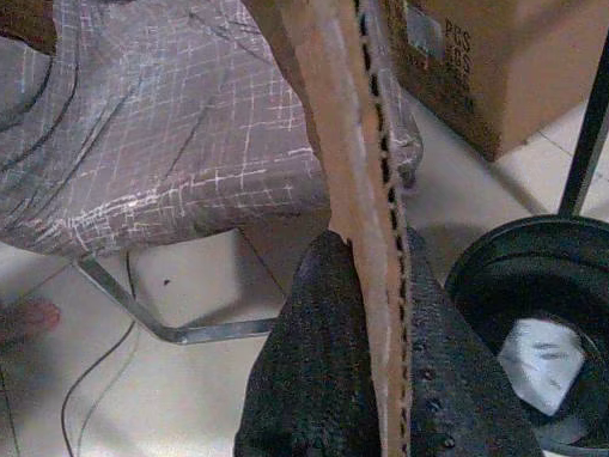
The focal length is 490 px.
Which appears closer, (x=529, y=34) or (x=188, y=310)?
(x=529, y=34)

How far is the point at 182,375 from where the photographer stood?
835mm

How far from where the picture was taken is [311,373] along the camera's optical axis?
62 mm

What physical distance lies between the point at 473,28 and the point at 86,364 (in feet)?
2.781

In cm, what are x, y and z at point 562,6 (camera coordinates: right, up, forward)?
(34.3, 29.4, 63.2)

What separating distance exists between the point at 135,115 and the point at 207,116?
10.2cm

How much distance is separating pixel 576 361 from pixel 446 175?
0.379 meters

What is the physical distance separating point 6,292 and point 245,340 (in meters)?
0.535

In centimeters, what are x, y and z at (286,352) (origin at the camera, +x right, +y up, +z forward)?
(-0.2, -1.7, 6.6)

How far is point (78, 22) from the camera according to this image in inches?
25.86

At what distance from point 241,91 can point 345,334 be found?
0.497m

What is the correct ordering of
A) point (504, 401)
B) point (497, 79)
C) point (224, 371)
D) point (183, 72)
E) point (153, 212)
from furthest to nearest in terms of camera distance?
point (224, 371)
point (497, 79)
point (183, 72)
point (153, 212)
point (504, 401)

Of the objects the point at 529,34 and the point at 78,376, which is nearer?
the point at 529,34

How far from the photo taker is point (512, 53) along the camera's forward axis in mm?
659

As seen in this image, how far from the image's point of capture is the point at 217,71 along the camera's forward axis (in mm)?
563

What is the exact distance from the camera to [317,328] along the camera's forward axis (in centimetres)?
6.7

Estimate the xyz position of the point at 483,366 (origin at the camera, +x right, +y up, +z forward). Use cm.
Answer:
(2.4, -1.8, 6.4)

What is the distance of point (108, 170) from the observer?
535 mm

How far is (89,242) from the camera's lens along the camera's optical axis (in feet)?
1.725

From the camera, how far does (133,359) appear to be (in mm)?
868

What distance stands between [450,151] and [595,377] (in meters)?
0.448

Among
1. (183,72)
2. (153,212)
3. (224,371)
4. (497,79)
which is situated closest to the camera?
(153,212)
